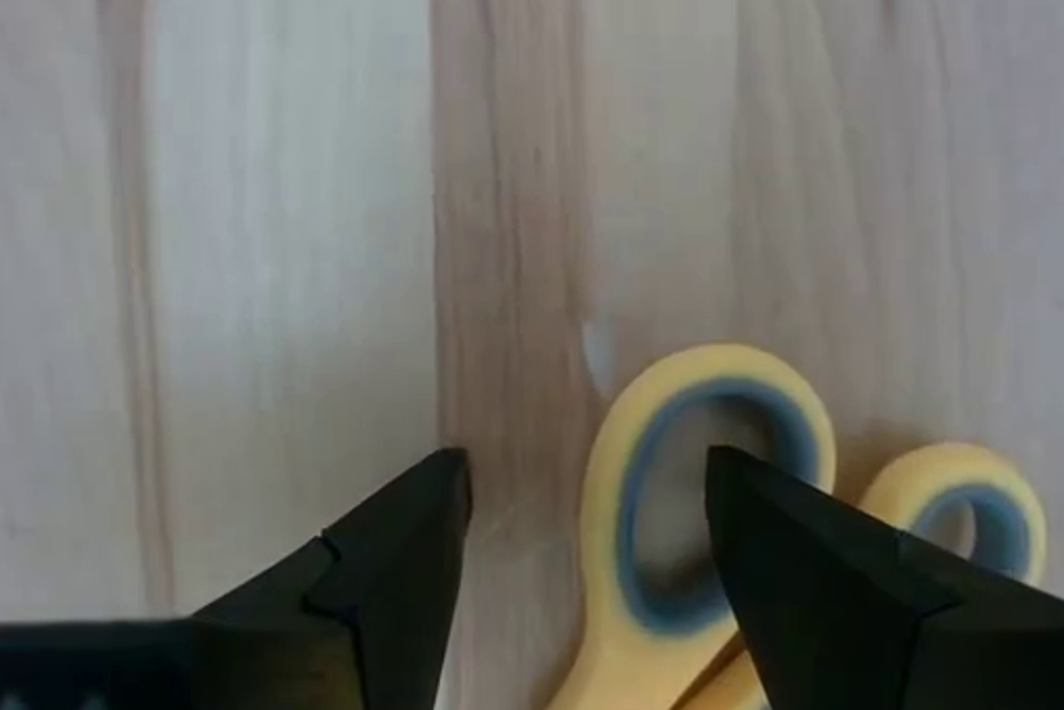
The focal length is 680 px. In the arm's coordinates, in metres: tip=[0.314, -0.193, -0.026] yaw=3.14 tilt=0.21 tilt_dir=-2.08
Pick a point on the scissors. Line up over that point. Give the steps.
Scissors: pixel (656, 637)
Spot straight below the gripper: (577, 468)
Error right in the image ≈ 0.010 m
Error up in the image ≈ -0.023 m
Image right, in the arm's axes = (cos(yaw), sin(yaw)) = (cos(3.14), sin(3.14)) = (-1.000, 0.002)
Image up, in the arm's axes = (-sin(yaw), cos(yaw)) = (-0.002, -1.000)
Move = error right · image right + error up · image up = 0.010 · (-1.000, 0.002) + (-0.023) · (-0.002, -1.000) = (-0.010, 0.023) m
New position = tip + move = (0.314, -0.193) + (-0.010, 0.023) = (0.304, -0.170) m
Distance to move = √((-0.010)² + 0.023²) = 0.025 m
Already lined up (within 0.02 m)? 0.025 ≥ 0.02, so no
